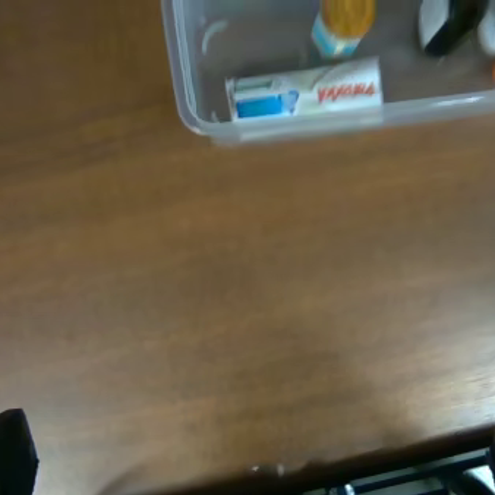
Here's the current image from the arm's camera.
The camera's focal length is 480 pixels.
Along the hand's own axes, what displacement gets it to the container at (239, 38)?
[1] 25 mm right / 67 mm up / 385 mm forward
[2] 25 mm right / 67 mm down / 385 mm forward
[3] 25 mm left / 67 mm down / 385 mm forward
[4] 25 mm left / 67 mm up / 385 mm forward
[4] 25 mm left / 67 mm up / 385 mm forward
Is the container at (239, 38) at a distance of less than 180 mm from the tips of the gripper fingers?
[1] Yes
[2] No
[2] No
